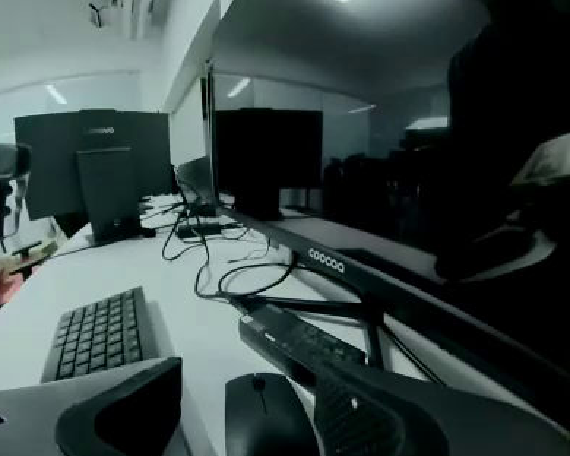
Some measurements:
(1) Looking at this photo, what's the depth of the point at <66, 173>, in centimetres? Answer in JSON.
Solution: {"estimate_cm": 49}
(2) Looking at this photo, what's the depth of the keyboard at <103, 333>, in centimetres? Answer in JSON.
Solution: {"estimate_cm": 18}
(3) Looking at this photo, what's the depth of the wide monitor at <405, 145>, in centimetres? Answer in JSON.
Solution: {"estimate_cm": 12}
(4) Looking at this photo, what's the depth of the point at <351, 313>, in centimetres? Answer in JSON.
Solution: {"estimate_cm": 25}
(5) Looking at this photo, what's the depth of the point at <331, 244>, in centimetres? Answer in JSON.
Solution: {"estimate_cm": 19}
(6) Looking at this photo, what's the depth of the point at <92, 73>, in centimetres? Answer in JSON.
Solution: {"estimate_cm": 185}
